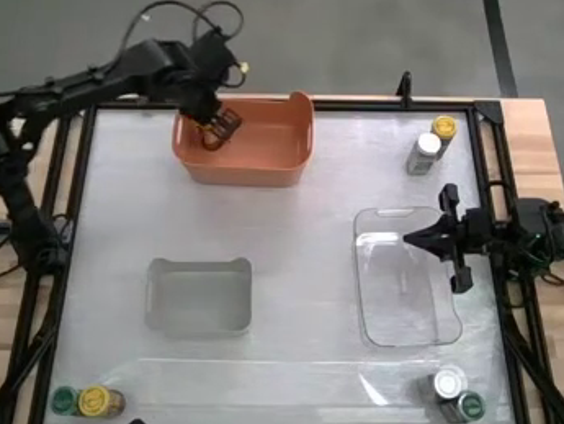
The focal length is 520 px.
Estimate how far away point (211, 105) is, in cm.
94.6
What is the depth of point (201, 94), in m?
0.893
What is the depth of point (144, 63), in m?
0.753
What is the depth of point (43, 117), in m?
0.690
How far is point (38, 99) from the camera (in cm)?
68.8
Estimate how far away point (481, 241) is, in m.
0.793
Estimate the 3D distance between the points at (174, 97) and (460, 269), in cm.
53.0
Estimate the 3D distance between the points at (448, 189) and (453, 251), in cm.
10.5
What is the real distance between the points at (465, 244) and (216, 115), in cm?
47.3
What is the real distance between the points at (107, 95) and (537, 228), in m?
0.659
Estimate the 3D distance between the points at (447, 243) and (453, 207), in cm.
8.0
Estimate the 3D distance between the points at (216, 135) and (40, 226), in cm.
34.1
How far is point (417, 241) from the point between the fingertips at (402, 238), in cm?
2.5
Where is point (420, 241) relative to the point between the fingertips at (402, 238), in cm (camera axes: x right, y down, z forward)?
2.7, 0.4, -1.3
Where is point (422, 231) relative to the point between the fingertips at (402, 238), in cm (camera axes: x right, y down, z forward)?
3.1, -1.2, -0.7
